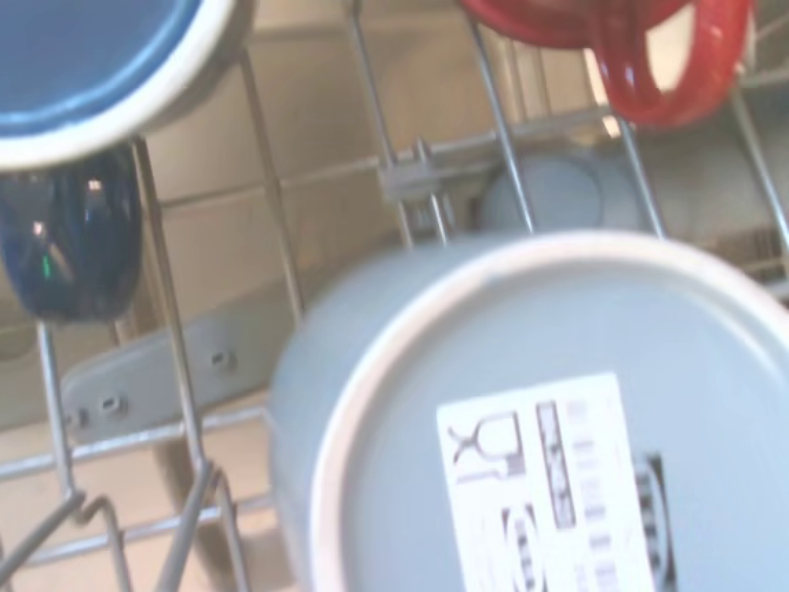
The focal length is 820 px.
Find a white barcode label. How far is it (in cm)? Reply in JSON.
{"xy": [536, 457], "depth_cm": 10.9}
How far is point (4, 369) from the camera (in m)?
0.418
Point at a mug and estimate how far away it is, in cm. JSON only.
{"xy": [610, 28], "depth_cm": 19.8}
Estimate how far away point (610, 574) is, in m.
0.110
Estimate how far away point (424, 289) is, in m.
0.105
